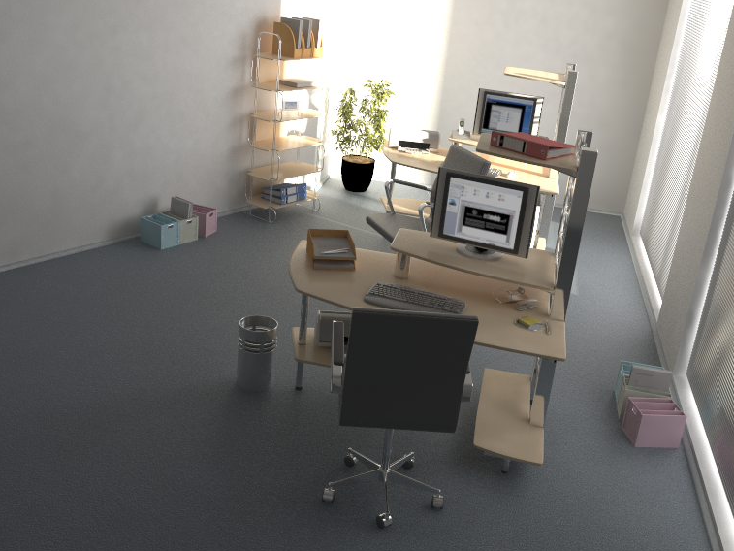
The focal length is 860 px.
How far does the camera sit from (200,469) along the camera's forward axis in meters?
3.98

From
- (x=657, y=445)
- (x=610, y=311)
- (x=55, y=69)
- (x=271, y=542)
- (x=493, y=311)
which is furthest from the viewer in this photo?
(x=610, y=311)

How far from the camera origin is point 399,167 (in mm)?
8868

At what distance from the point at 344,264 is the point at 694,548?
2.11 metres

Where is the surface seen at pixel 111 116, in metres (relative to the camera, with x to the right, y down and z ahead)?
(-1.85, -1.15, 6.21)

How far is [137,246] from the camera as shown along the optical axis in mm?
6520

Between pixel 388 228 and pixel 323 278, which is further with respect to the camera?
pixel 388 228

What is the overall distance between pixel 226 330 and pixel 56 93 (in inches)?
80.6

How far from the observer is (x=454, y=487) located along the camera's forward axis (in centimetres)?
406

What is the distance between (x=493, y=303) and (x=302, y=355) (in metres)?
1.04

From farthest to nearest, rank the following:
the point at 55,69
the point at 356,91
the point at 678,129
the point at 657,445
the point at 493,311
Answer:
the point at 356,91, the point at 678,129, the point at 55,69, the point at 657,445, the point at 493,311

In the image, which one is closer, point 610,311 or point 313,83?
point 610,311

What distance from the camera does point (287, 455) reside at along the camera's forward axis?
4.16 m

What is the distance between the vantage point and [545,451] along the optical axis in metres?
4.42

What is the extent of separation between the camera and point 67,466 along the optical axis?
12.8 ft

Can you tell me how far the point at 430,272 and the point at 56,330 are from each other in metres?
2.28

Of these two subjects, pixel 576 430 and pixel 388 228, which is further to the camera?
pixel 388 228

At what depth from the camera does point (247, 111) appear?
7.28m

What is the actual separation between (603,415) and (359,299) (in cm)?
165

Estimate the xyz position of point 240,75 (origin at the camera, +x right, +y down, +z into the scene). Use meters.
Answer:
(-1.05, -1.66, 7.09)

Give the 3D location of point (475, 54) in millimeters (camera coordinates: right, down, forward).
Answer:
(1053, -2142, 8329)

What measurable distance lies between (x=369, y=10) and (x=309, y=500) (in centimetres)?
579

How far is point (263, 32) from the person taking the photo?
689 centimetres
